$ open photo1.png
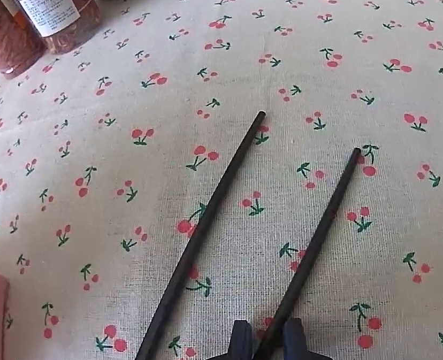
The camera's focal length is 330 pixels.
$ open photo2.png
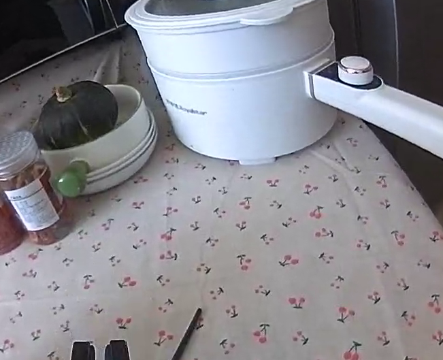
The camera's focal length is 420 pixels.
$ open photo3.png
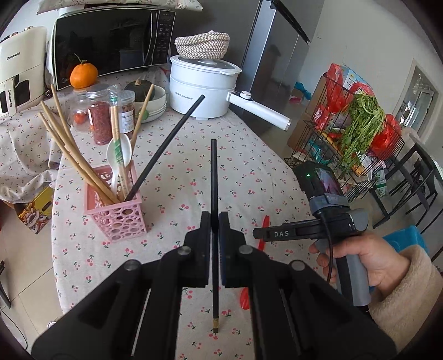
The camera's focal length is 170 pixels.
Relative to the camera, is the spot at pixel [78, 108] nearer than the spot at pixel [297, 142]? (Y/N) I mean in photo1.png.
N

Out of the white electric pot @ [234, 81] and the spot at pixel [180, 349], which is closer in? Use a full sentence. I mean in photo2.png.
Of the white electric pot @ [234, 81] and the spot at pixel [180, 349], the lower depth value goes to the spot at pixel [180, 349].

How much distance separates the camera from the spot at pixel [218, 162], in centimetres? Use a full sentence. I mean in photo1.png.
The spot at pixel [218, 162] has a depth from the camera of 16.3 centimetres.

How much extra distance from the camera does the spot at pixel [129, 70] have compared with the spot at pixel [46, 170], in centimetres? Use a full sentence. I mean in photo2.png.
The distance from the camera to the spot at pixel [129, 70] exceeds that to the spot at pixel [46, 170] by 29.0 centimetres.

